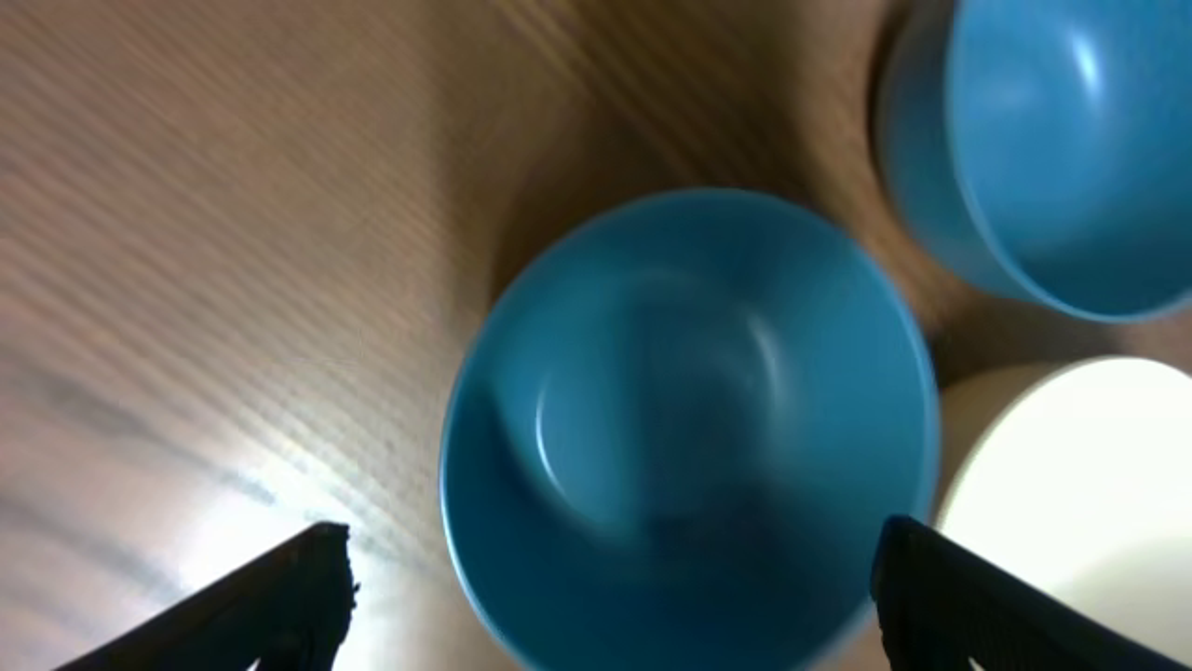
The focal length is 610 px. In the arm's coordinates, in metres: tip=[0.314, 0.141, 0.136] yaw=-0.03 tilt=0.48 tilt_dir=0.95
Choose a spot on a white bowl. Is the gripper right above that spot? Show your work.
White bowl: pixel (1066, 506)
Spot straight below the gripper: (498, 407)
Offset right in the image ≈ 0.295 m
Offset up in the image ≈ -0.066 m
Image right, in the arm's axes = (cos(yaw), sin(yaw)) = (cos(-0.03), sin(-0.03)) = (1.000, -0.030)
Image up, in the arm's axes = (-sin(yaw), cos(yaw)) = (0.030, 1.000)
Move = offset right × image right + offset up × image up = 0.295 × (1.000, -0.030) + (-0.066) × (0.030, 1.000) = (0.293, -0.075) m
New position = tip + move = (0.314, 0.141) + (0.293, -0.075) = (0.607, 0.066) m
Length of the move = √(0.293² + (-0.075)²) = 0.302 m
Lined up (within 0.02 m)? 0.302 ≥ 0.02, so no
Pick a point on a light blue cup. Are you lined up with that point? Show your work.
Light blue cup: pixel (693, 440)
Spot straight below the gripper: (498, 407)
Offset right in the image ≈ 0.084 m
Offset up in the image ≈ -0.020 m
Image right, in the arm's axes = (cos(yaw), sin(yaw)) = (cos(-0.03), sin(-0.03)) = (1.000, -0.030)
Image up, in the arm's axes = (-sin(yaw), cos(yaw)) = (0.030, 1.000)
Move = offset right × image right + offset up × image up = 0.084 × (1.000, -0.030) + (-0.020) × (0.030, 1.000) = (0.083, -0.023) m
New position = tip + move = (0.314, 0.141) + (0.083, -0.023) = (0.397, 0.118) m
Length of the move = √(0.083² + (-0.023)²) = 0.086 m
Lined up (within 0.02 m)? 0.086 ≥ 0.02, so no
